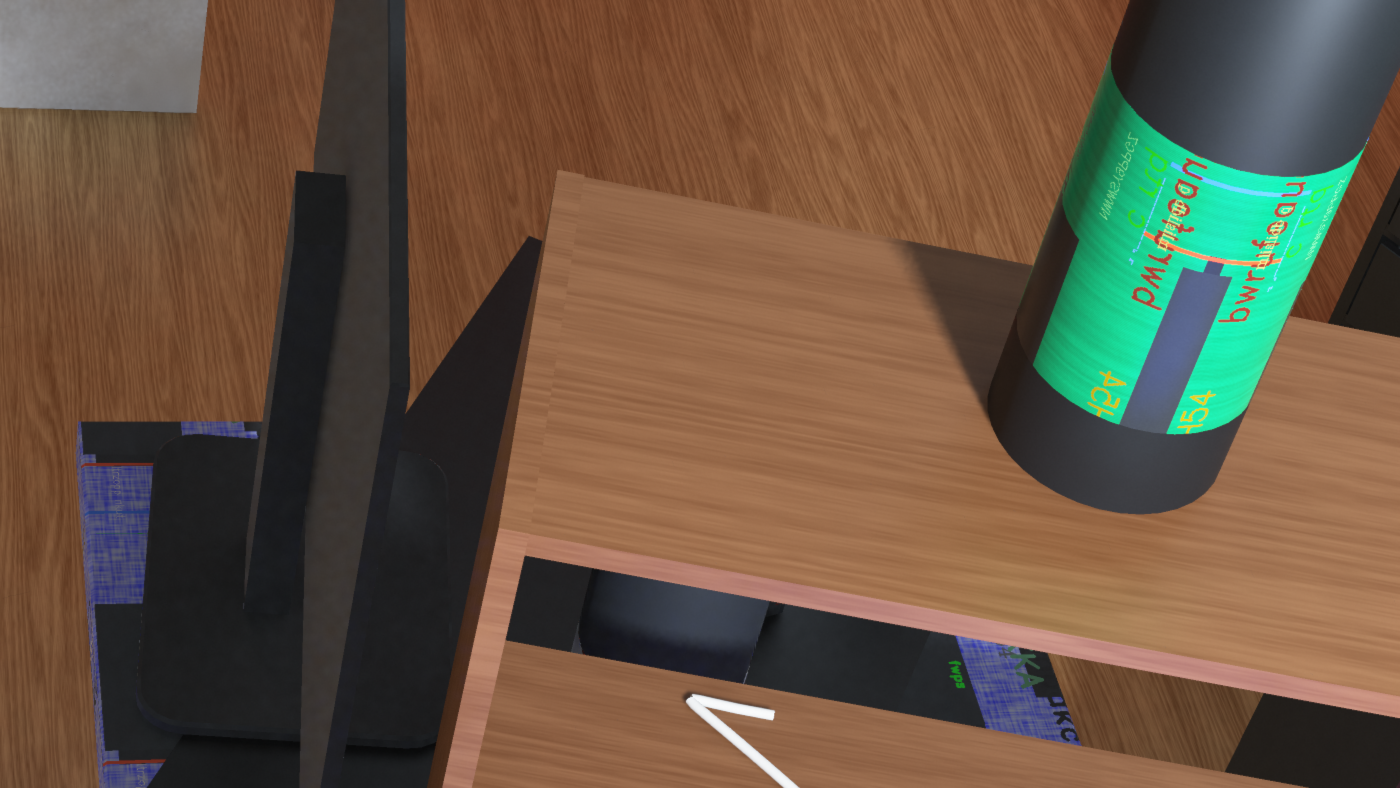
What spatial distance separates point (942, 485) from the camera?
103.0cm

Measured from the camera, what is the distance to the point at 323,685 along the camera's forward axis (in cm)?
135.6

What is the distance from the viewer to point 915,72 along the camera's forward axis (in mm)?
3597

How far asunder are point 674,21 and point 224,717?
6.940 feet

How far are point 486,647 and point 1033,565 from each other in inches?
7.45

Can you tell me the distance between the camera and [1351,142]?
939 mm

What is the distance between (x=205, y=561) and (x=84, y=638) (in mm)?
1103

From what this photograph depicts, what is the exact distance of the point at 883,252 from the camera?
3.665ft

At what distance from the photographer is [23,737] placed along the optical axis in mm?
2605

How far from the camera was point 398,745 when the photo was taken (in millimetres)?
1583

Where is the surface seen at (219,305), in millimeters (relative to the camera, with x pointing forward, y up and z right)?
(3056, 92, -497)

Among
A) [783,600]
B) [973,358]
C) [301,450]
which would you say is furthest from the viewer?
[301,450]

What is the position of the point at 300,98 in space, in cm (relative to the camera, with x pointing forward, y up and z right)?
(332.8, 33.3, -45.0)

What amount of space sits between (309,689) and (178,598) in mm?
203

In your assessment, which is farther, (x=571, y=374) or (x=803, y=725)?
(x=803, y=725)

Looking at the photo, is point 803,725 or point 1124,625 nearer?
point 1124,625

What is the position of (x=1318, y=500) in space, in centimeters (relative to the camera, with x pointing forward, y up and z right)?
(106.3, -3.8, 22.3)

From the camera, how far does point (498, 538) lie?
3.202ft

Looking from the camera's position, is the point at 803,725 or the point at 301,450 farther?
the point at 301,450

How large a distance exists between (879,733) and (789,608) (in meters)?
0.426

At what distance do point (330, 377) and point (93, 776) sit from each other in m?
1.203

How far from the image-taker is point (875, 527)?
1009mm

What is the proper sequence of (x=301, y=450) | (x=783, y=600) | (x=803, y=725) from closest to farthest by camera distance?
1. (x=783, y=600)
2. (x=803, y=725)
3. (x=301, y=450)
